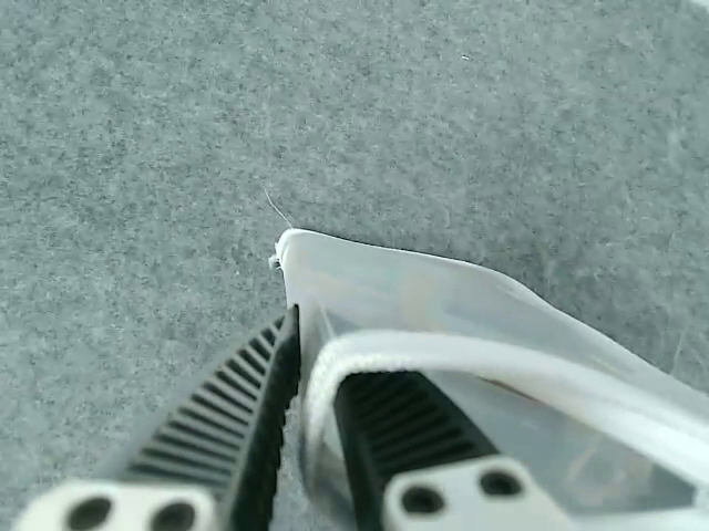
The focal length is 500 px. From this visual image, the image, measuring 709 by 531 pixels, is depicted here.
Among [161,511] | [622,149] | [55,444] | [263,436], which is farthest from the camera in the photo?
[622,149]

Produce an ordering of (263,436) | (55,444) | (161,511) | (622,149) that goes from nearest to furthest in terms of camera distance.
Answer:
(161,511), (263,436), (55,444), (622,149)

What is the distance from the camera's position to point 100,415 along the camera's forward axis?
0.281 m

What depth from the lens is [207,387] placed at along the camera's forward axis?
101 mm

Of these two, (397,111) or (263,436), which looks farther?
(397,111)

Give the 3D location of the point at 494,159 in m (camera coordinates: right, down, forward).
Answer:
(0.097, -0.077, 0.346)

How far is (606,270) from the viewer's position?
1.113 ft

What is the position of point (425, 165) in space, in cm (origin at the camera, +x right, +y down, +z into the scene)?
(4.9, -7.2, 34.0)

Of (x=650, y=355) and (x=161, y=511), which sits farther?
(x=650, y=355)

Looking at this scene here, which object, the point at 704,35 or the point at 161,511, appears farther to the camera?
the point at 704,35

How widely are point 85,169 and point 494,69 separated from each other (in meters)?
0.282

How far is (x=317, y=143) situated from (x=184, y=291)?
129 mm

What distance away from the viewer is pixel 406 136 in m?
0.342

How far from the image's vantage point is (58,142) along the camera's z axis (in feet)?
1.026

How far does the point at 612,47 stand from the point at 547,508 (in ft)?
1.293

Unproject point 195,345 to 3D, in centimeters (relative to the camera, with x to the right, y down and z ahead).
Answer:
(-9.4, 4.4, 29.7)

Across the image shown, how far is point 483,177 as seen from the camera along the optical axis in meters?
0.342

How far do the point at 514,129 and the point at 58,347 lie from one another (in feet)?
1.056

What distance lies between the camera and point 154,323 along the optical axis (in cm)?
29.7

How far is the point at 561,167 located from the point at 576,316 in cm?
10.4

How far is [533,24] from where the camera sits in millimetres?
366

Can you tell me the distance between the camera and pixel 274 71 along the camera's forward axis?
0.341m

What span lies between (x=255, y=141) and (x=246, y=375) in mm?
253
